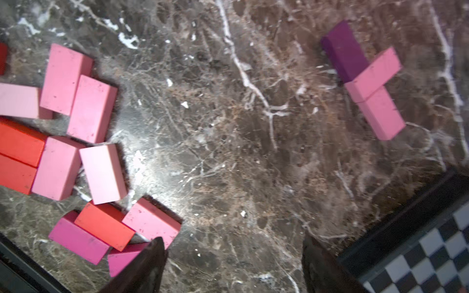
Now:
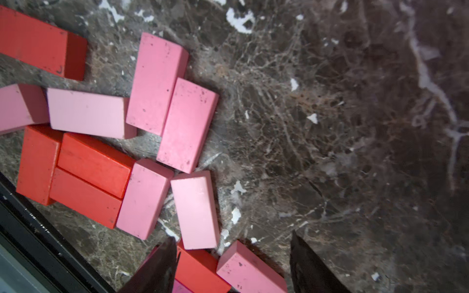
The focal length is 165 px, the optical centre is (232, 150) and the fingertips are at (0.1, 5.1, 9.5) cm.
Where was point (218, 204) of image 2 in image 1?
[124, 169]
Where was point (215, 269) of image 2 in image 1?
[121, 219]
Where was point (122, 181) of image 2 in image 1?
[37, 152]
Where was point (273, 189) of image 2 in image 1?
[164, 155]
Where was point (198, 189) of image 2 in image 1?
[102, 154]
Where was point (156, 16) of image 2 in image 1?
[66, 33]
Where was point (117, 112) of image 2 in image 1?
[31, 98]
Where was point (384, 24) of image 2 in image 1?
[218, 49]
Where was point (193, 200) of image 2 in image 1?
[99, 163]
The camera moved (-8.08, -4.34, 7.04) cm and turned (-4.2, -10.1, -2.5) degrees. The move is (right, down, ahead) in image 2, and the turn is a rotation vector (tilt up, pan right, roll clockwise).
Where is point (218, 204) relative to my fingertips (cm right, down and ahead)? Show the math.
Same point in image 1: (124, 169)
Lens distortion: small
With the camera's turn undone = (124, 169) rotated by (4.2, 10.1, 2.5) degrees = (162, 152)
Shift in x = 162 − 218 = -56 px
Pixels from centre = 162 − 232 = -70 px
Depth = (focal length × move right − pixels from centre × move ahead) ÷ shift = (165 × (-8.08) − (-70) × 7.04) ÷ (-56) = (-1333.2 − (-492.8)) ÷ (-56) = -840.4 ÷ (-56) = 15.0 cm
Right of the camera ≈ -1.3 cm
Down from the camera ≈ 4.5 cm
From the fingertips = (right, down, depth) − fingertips = (-1.3, 4.5, 15.0) − (0.1, 5.1, 9.5) = (-1.4, -0.6, 5.5) cm
Between the fingers? no
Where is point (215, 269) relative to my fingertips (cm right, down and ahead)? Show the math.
Same point in image 1: (121, 219)
Lens distortion: small
With the camera's turn undone = (121, 219) rotated by (4.2, 10.1, 2.5) degrees = (159, 196)
Shift in y = 196 − 269 = -73 px
Pixels from centre = 196 − 150 = 46 px
Depth = (focal length × move down − pixels from centre × move ahead) ÷ shift = (165 × (-4.34) − 46 × 7.04) ÷ (-73) = (-716.1 − 323.84) ÷ (-73) = -1039.94 ÷ (-73) = 14.2 cm
Right of the camera ≈ -1.5 cm
Down from the camera ≈ 9.6 cm
From the fingertips = (right, down, depth) − fingertips = (-1.5, 9.6, 14.2) − (0.1, 5.1, 9.5) = (-1.6, 4.5, 4.7) cm
Between the fingers? no
